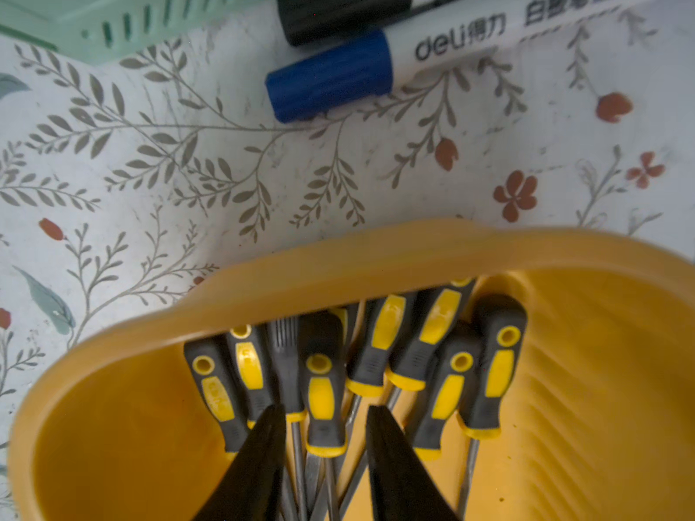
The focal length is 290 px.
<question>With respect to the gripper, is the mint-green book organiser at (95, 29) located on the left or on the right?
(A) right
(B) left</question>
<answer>B</answer>
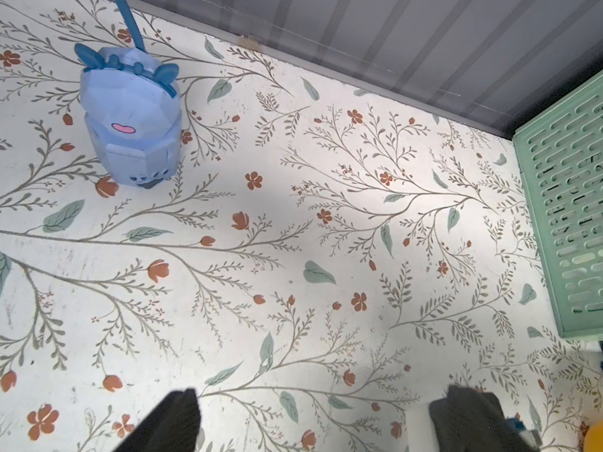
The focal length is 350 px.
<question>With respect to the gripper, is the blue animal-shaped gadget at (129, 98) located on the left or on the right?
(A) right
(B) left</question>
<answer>B</answer>
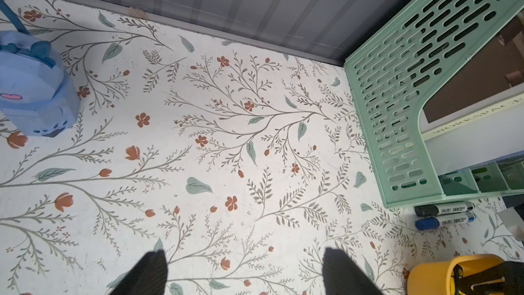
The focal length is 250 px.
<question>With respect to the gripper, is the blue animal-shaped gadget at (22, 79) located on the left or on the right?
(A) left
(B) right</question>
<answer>A</answer>
